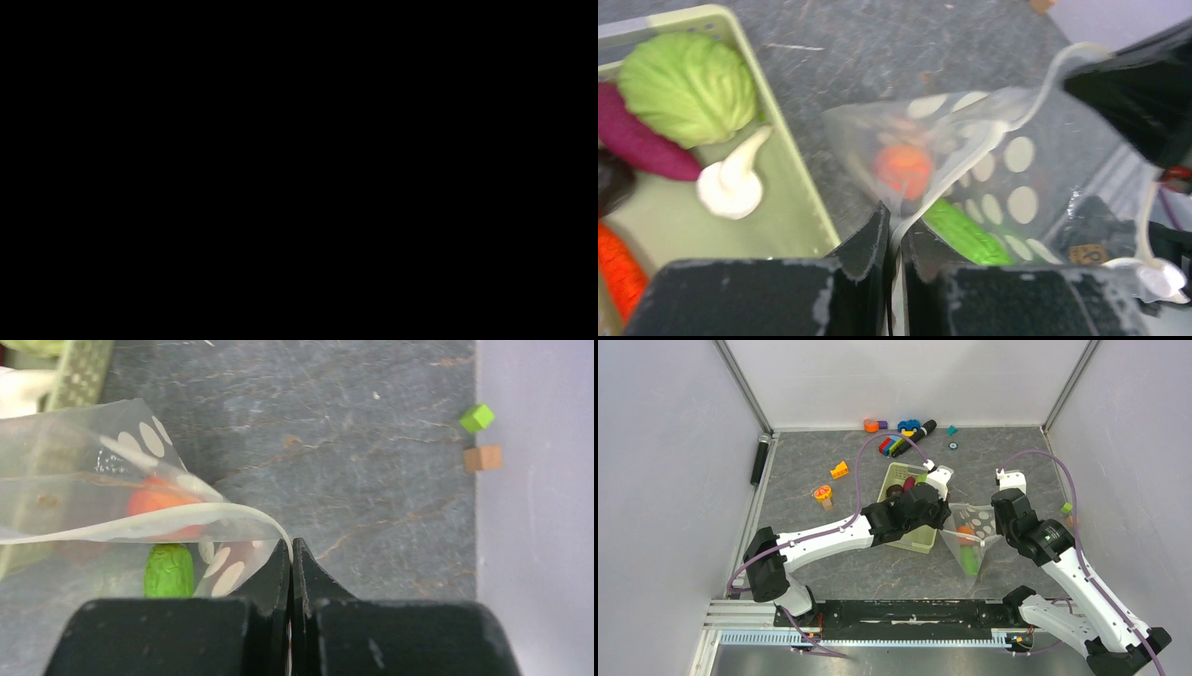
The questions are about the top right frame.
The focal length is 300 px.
From the hand's current position, the carrot seen at (615, 269) is to the left.
The approach-axis offset between the TCP and the carrot seen at (615, 269) is 1.8 cm.
The lateral move that lines the hand up with the cabbage seen at (684, 88) is 16.9 cm to the left.
Laterally, the eggplant seen at (640, 143) lies away from the gripper tips by 22.7 cm to the left.
For the fingertips to be even with the eggplant seen at (640, 143), the arm must advance 10.7 cm.
